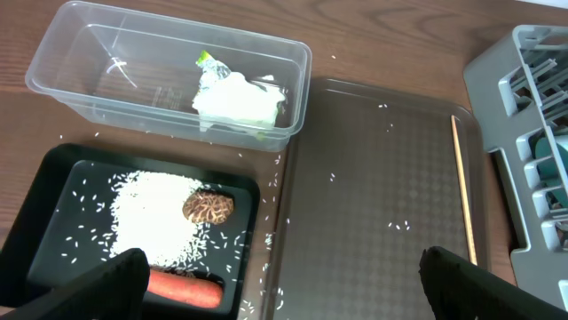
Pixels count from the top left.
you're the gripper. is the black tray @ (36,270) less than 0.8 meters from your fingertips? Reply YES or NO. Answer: YES.
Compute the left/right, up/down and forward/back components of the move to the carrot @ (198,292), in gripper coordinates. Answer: Left 0.101 meters, down 0.211 meters, forward 0.159 meters.
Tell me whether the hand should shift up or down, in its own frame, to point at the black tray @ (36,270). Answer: Down.
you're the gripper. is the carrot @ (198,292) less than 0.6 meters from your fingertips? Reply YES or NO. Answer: YES.
